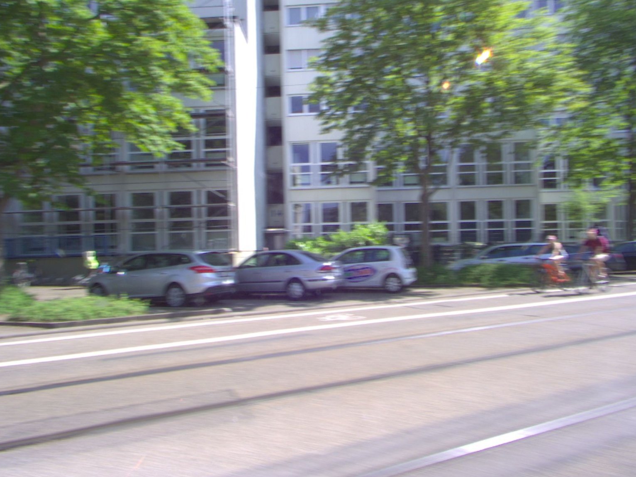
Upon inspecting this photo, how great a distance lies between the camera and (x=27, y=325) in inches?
315

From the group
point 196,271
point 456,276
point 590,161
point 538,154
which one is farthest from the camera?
point 538,154

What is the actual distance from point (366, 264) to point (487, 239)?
1203 centimetres

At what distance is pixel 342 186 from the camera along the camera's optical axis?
2614 centimetres

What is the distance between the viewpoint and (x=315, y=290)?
36.8ft

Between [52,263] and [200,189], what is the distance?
714cm

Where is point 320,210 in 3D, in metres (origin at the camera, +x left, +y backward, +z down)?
(-0.13, -26.08, -1.71)

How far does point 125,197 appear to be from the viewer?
63.0 feet

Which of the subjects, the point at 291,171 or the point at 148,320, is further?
the point at 291,171

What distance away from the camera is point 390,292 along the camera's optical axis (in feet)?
41.8

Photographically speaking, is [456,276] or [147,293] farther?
[456,276]

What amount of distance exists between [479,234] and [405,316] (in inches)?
826

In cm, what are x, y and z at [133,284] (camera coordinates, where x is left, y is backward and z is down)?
(487, -1058, 117)

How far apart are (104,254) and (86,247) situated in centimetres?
237

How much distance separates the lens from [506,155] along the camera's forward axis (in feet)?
90.2

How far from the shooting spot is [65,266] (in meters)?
17.5

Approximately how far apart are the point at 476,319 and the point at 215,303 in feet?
22.2

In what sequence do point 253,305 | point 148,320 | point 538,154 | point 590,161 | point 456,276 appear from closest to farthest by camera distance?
point 148,320
point 253,305
point 456,276
point 590,161
point 538,154

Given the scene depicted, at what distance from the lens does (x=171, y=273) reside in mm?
10187

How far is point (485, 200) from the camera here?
2743 centimetres

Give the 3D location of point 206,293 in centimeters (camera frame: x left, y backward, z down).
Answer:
(276, -995, 130)

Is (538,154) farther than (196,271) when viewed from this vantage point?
Yes

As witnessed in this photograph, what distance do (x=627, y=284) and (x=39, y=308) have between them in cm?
1810
